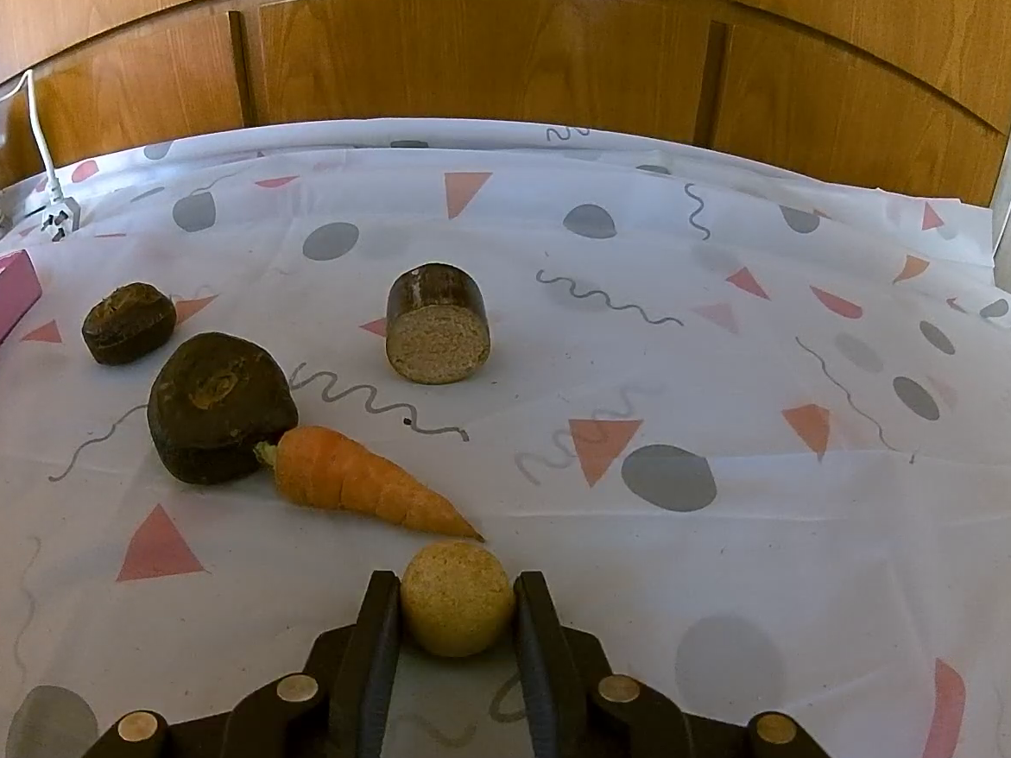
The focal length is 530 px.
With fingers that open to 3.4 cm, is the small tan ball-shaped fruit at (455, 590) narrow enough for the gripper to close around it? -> Yes
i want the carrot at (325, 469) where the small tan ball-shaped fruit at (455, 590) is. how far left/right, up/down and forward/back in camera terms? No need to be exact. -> Right 3 cm; down 2 cm; back 3 cm
